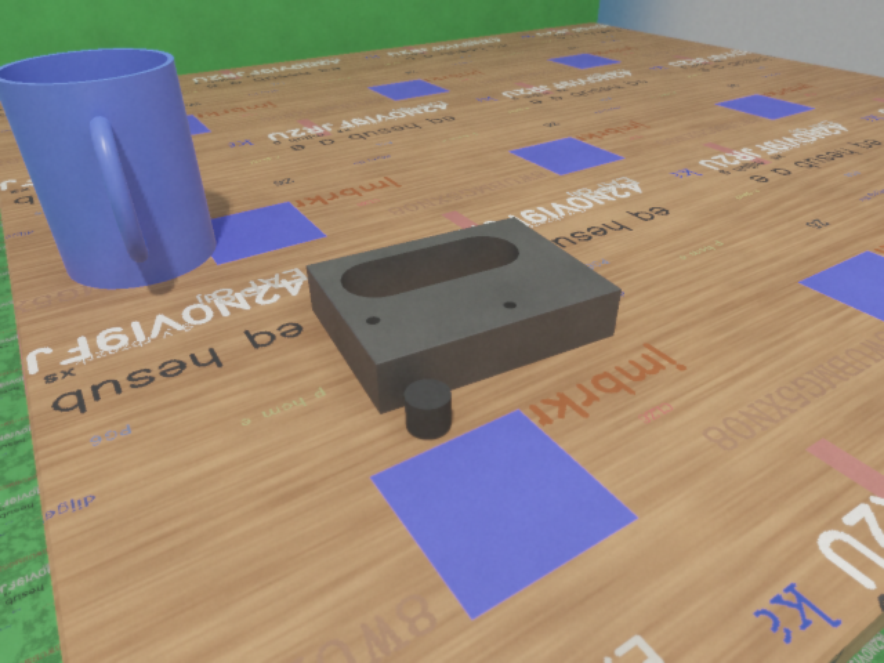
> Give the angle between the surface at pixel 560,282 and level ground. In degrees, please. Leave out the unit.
0
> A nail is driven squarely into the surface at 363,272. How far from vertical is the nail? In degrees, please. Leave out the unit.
90
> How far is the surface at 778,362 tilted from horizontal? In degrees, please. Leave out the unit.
0
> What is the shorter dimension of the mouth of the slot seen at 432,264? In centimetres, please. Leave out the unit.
4
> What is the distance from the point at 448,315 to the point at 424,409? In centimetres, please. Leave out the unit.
5
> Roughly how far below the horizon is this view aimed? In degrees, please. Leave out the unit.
34
